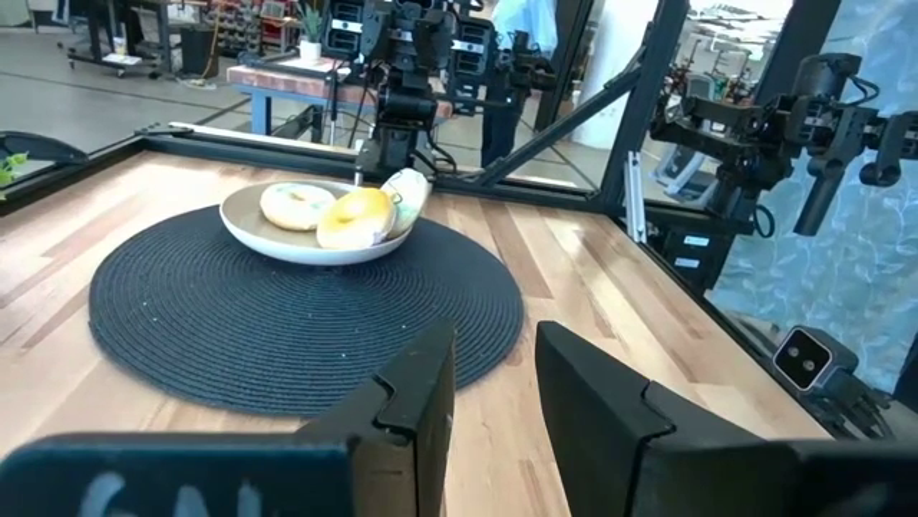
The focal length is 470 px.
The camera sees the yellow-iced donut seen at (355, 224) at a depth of 489mm.
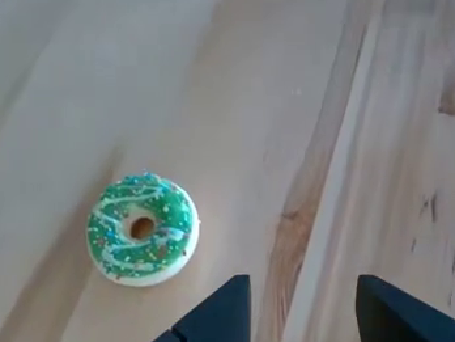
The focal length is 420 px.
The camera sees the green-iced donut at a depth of 192mm.
